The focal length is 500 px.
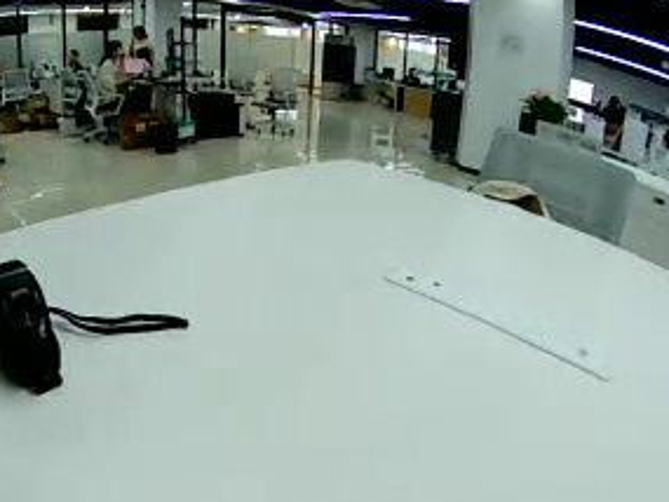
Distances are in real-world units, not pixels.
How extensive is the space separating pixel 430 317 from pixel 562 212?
2.903 feet

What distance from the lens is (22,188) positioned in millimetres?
3300

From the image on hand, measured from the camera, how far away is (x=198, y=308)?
0.480m

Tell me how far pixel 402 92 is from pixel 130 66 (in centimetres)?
348.9

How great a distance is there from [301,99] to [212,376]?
5.988 metres

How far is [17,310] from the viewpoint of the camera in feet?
1.028

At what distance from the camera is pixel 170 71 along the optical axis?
209.91 inches

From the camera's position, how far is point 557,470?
1.107ft

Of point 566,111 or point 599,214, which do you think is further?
point 566,111

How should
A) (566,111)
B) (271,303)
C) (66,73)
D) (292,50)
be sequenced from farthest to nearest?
(292,50), (66,73), (566,111), (271,303)

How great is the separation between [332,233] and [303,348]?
326 mm

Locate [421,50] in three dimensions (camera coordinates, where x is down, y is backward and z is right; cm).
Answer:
(-268.8, -630.5, 130.6)

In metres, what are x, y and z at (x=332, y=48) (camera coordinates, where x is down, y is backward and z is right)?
(-2.615, -6.078, 0.099)

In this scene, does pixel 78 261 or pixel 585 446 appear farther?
pixel 78 261

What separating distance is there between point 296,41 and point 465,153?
2.456 metres

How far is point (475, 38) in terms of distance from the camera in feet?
17.781

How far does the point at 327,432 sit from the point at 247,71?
613.2 centimetres

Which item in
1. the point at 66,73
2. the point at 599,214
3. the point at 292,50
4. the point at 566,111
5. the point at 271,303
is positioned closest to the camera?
the point at 271,303

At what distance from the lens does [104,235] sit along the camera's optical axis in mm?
626

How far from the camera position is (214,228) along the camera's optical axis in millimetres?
698

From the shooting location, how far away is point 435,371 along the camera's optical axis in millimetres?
441

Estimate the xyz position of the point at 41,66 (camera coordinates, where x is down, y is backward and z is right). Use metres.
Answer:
(-2.497, -5.193, -3.518)

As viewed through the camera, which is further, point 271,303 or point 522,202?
point 522,202
